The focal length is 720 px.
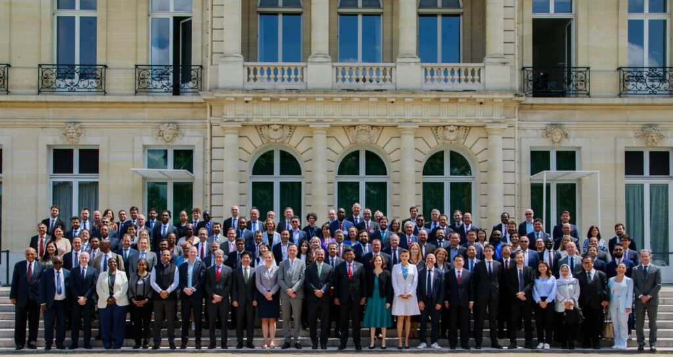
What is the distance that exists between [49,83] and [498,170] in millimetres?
11924

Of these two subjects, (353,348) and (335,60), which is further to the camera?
(335,60)

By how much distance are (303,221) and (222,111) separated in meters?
3.55

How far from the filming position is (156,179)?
1912 centimetres

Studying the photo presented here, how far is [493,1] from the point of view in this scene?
61.4ft

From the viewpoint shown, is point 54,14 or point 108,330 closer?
point 108,330

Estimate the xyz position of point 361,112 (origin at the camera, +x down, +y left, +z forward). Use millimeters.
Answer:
(-1699, -631, 18531)

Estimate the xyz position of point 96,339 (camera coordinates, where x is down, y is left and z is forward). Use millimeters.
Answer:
(3058, 4562, 13750)

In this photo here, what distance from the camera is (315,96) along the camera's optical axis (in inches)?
720

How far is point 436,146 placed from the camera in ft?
61.7

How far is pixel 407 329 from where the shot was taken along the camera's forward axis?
1351 cm

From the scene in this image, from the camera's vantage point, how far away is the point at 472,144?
18750 millimetres

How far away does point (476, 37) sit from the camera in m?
19.9

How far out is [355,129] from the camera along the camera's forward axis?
18.7 meters

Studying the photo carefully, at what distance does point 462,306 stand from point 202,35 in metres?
10.4

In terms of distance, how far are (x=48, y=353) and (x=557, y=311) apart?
373 inches

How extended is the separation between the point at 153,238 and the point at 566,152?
10974 millimetres

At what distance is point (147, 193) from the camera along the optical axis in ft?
62.9

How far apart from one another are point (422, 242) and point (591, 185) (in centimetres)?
713

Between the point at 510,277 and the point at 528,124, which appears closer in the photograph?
the point at 510,277

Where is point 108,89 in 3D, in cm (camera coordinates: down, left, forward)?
(-236, 602, 1908)
